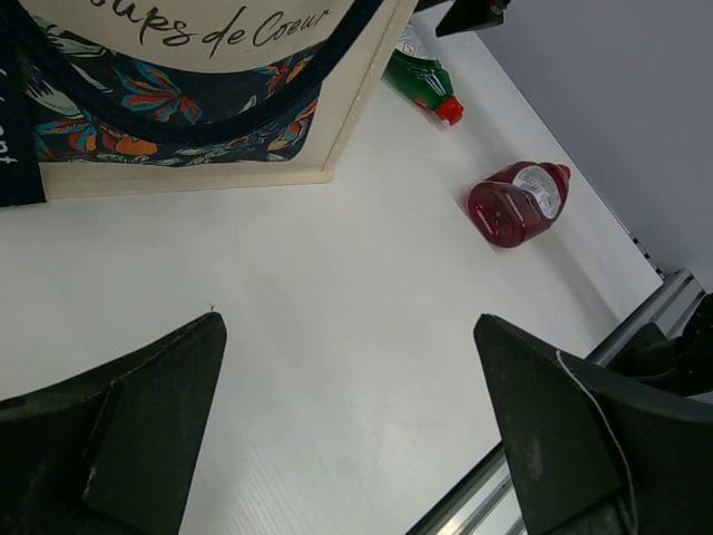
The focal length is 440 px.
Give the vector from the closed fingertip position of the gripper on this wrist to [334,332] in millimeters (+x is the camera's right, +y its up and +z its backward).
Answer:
(-18, -32, -213)

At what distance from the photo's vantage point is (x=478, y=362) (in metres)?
0.418

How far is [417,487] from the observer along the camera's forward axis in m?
0.333

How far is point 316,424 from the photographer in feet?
1.051

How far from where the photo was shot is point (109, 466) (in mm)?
81

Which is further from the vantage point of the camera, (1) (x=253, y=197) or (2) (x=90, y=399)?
(1) (x=253, y=197)

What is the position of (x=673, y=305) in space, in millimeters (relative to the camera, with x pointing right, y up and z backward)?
(466, -51, -635)

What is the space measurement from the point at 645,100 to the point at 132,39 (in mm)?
756

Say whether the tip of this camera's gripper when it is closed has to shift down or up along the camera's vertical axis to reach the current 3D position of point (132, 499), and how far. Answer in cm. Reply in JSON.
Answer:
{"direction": "down", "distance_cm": 2.8}

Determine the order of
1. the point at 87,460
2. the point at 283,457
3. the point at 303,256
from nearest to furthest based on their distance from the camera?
the point at 87,460 → the point at 283,457 → the point at 303,256

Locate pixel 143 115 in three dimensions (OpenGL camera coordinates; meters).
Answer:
(-0.118, 0.086, -0.237)

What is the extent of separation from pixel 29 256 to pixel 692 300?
0.835 m

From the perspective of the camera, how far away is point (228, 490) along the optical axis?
0.902 feet

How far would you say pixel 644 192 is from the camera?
722 millimetres

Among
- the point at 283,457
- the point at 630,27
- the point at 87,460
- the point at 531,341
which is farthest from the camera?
the point at 630,27

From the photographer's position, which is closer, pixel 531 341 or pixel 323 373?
pixel 531 341

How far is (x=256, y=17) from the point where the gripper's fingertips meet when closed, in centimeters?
16.3

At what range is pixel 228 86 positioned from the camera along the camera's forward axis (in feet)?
0.797

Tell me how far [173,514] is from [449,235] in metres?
0.414

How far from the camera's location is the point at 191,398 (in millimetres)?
120

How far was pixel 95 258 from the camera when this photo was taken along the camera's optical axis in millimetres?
303

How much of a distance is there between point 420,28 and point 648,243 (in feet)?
1.728

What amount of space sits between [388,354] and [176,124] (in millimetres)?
241

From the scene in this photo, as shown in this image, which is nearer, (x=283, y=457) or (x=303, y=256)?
(x=283, y=457)

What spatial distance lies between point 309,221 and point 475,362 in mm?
207

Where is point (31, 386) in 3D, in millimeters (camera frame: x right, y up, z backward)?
(-193, -68, -254)

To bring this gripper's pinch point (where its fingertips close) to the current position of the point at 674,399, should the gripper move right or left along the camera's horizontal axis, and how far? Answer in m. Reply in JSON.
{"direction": "right", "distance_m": 0.059}
